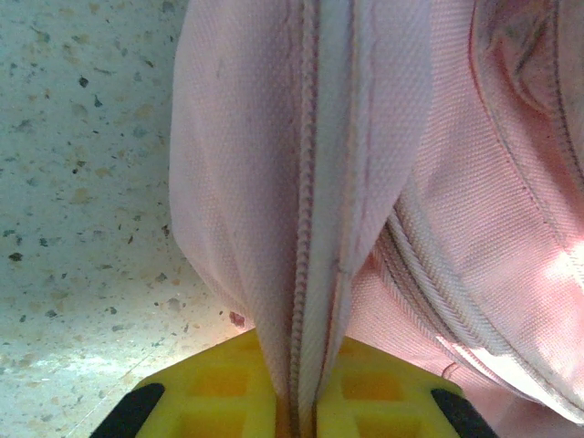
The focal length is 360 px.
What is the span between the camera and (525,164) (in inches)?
3.90

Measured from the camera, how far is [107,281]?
3.83 inches

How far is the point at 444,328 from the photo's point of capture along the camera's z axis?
0.308ft

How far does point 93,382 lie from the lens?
0.333 feet

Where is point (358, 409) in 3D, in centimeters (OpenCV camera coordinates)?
(1.1, 3.1, 5.7)

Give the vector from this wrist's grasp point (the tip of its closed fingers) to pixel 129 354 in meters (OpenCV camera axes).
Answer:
(-0.050, 0.006, 0.012)

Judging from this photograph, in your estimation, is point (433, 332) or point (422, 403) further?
point (433, 332)

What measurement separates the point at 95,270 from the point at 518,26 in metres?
0.13

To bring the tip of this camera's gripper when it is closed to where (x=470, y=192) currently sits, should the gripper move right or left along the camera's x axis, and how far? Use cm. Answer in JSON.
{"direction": "right", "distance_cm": 4.7}

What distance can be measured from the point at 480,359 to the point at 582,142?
6.4 centimetres

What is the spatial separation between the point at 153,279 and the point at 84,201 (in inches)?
1.15

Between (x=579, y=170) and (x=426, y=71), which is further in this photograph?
(x=579, y=170)

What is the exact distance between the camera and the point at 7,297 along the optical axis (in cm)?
8.6

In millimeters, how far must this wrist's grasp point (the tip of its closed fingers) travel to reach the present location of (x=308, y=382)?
29

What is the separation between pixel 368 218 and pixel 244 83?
31 mm

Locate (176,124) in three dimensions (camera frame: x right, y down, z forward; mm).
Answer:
(-26, -21, 79)

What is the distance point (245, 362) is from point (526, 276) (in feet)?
0.29

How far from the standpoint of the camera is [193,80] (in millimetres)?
70

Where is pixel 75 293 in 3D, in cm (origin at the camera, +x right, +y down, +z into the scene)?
(-5.8, 2.0, 9.4)

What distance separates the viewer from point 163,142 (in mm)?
97

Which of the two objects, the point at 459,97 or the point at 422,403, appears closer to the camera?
the point at 422,403

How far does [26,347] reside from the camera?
0.09 meters

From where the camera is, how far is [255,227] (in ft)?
0.21

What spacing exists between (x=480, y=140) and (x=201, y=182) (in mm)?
74
